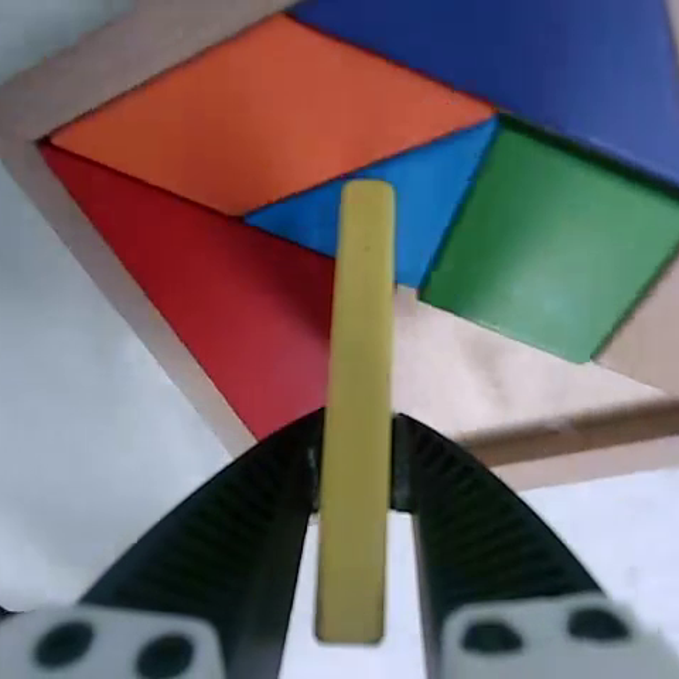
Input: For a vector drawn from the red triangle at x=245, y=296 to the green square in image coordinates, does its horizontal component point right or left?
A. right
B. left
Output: A
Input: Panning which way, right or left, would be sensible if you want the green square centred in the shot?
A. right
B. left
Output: A
